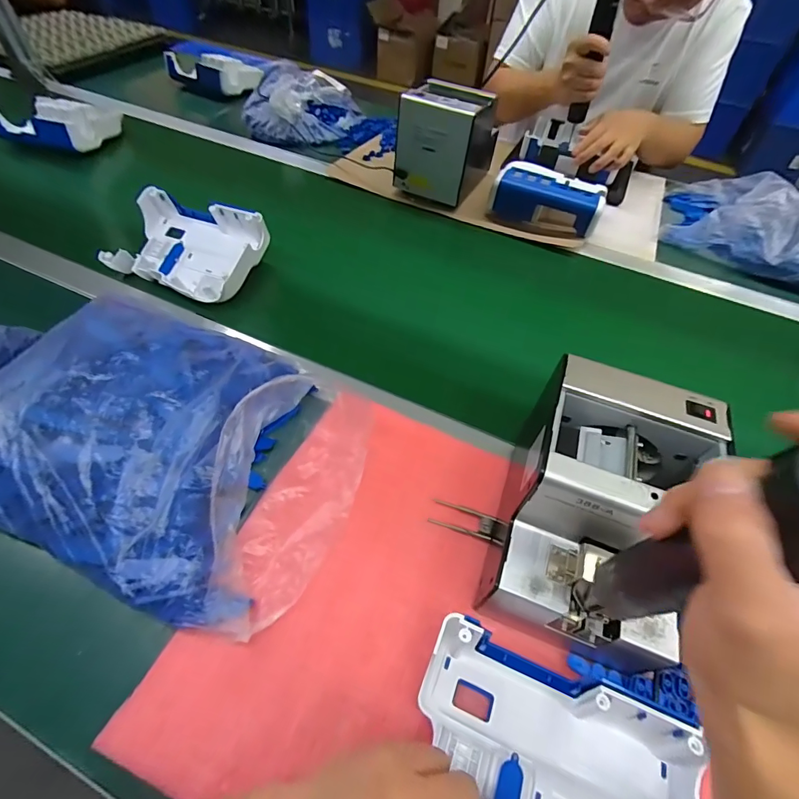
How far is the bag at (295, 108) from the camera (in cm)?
85.3
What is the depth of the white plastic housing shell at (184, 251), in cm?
57.0
